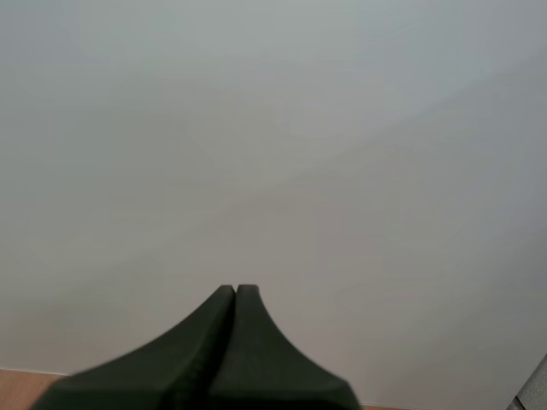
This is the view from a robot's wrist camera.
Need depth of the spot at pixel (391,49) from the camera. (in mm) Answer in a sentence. The range from the camera to the spot at pixel (391,49) is 284 millimetres.
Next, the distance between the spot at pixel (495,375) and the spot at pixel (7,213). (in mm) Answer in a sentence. The segment joining the spot at pixel (495,375) and the spot at pixel (7,213) has a length of 659 millimetres.
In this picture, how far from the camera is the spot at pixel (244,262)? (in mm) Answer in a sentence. Looking through the camera, the spot at pixel (244,262) is about 379 millimetres away.
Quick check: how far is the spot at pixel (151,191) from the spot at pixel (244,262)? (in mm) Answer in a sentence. The distance from the spot at pixel (151,191) to the spot at pixel (244,262) is 127 millimetres.
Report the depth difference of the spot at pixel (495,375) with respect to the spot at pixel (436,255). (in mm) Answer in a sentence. Subtracting the depth of the spot at pixel (436,255) from that of the spot at pixel (495,375) gives 96 millimetres.
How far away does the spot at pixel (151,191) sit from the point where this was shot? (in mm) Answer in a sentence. The spot at pixel (151,191) is at a depth of 338 millimetres.
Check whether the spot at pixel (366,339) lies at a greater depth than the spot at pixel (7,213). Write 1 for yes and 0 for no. 1
